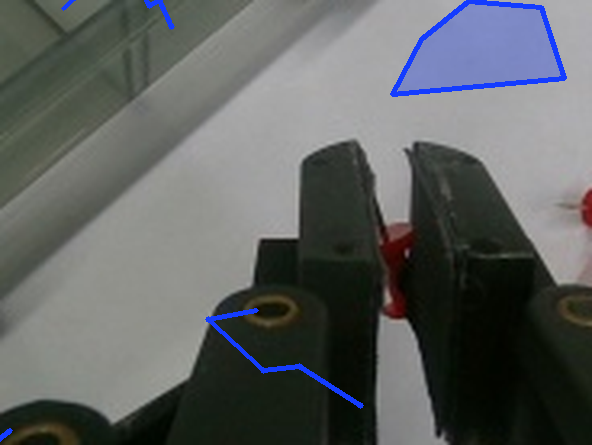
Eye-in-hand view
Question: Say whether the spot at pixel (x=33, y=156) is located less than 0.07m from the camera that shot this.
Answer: no

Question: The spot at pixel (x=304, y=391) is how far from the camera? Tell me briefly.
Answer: Depth: 0.062m.

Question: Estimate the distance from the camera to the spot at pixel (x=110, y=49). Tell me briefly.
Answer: It's 0.113m away.

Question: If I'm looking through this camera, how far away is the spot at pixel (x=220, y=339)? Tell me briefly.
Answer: About 0.068m from the camera.

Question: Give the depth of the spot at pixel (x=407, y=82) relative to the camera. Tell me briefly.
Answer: Looks like 0.156m.

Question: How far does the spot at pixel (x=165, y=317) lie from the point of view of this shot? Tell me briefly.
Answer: It's about 0.135m away.

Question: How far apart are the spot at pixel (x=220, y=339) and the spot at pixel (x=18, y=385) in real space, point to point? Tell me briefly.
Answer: approx 0.075m

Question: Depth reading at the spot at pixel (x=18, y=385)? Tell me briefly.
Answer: 0.128m.

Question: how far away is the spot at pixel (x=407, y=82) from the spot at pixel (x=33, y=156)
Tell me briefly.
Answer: They're about 0.082m apart.

